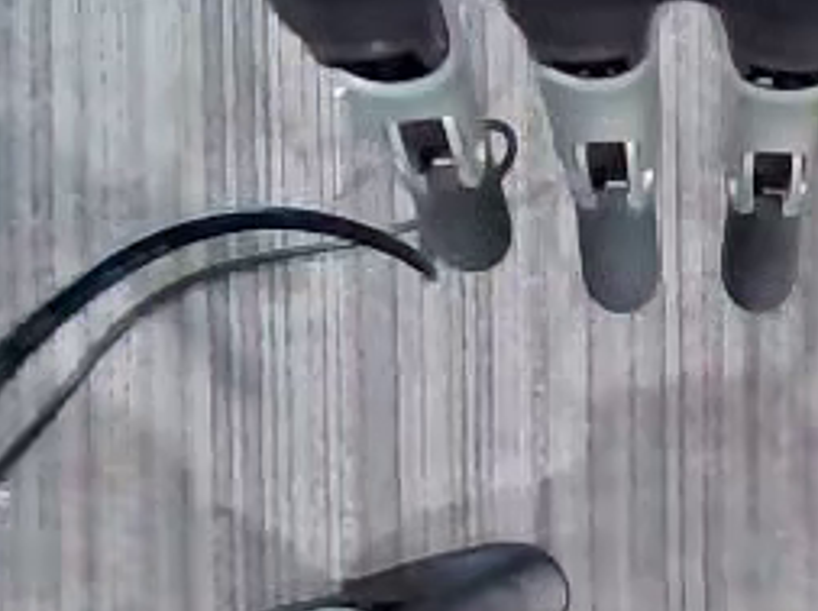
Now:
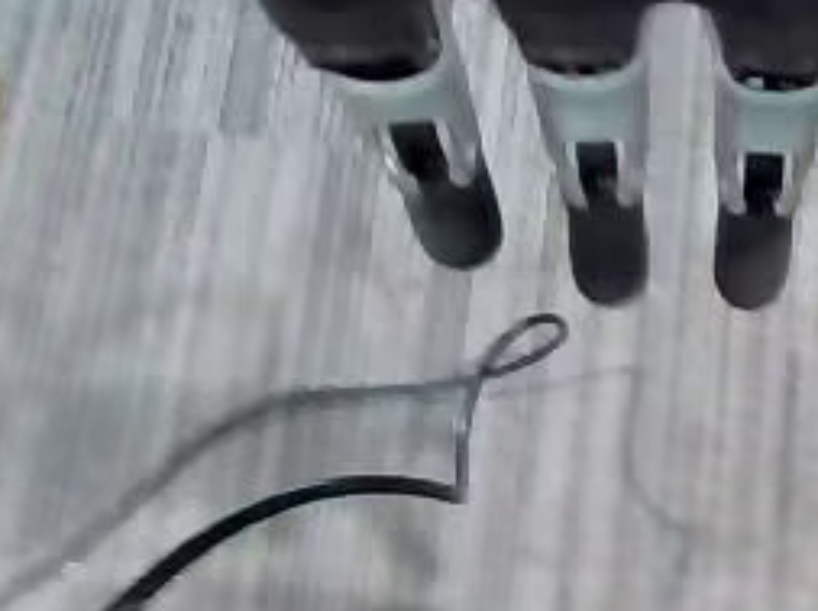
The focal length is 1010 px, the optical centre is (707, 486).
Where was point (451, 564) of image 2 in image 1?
[411, 448]
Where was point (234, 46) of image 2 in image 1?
out of view
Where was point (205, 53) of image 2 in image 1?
out of view
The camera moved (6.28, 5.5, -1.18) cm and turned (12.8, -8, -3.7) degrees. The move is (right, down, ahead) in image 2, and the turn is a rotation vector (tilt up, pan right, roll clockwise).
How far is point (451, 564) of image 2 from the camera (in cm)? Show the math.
In image 1: (411, 448)
Lens distortion: small
Corrected for the turn = (411, 448) rotated by (-12.8, 8, 3.7) degrees = (552, 659)
Parallax in x = 552 - 451 = 101 px
Pixels from centre = 552 - 707 = -155 px
Depth = (focal length * move right - pixels from centre * move ahead) / parallax = (1010 * 6.28 - (-155) * (-1.18)) / 101 = (6342.8 - 182.9) / 101 = 6159.9 / 101 = 61.0 cm
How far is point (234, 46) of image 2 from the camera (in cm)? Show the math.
In image 1: out of view, so can't triangulate
Depth by eye ≈ 65.4 cm
